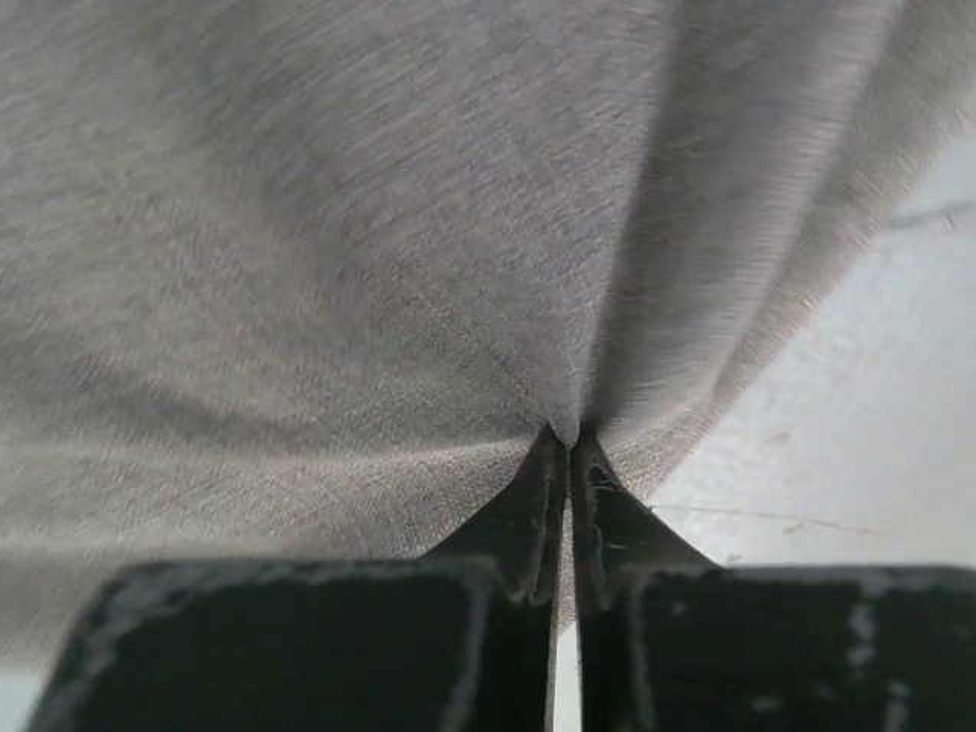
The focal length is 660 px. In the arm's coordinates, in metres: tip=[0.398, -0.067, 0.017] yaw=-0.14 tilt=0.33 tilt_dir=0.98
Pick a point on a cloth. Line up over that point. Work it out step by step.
Cloth: at (353, 235)
Spot straight below the gripper: (569, 439)
Offset right in the image ≈ -0.039 m
Offset up in the image ≈ 0.053 m
Image right, in the arm's axes = (cos(yaw), sin(yaw)) = (cos(-0.14), sin(-0.14)) = (0.990, -0.140)
Image up, in the arm's axes = (-sin(yaw), cos(yaw)) = (0.140, 0.990)
Move = offset right × image right + offset up × image up = -0.039 × (0.990, -0.140) + 0.053 × (0.140, 0.990) = (-0.031, 0.058) m
Goal = tip + move = (0.398, -0.067) + (-0.031, 0.058) = (0.367, -0.009) m
Length of the move = √((-0.031)² + 0.058²) = 0.066 m
Lined up before moving (within 0.02 m)? 0.066 ≥ 0.02, so no
